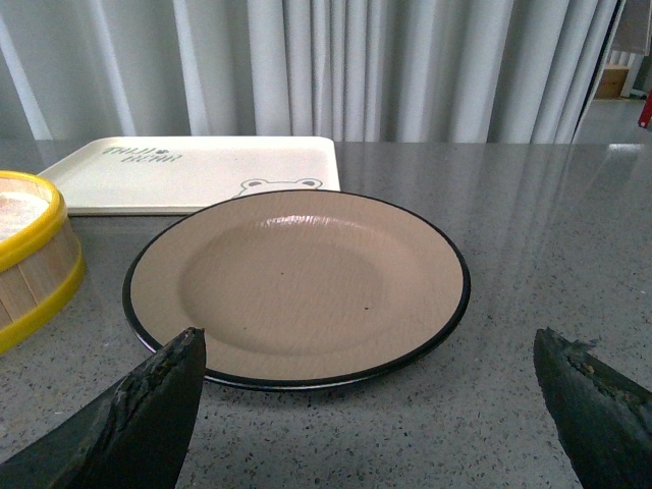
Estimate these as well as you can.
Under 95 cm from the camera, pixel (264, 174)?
yes
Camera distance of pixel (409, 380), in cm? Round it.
25 cm
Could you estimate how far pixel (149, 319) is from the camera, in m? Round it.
0.22 m
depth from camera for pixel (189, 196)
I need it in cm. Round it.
49 cm
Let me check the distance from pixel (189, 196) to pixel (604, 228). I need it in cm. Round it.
47 cm
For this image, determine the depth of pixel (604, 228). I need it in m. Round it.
0.42 m
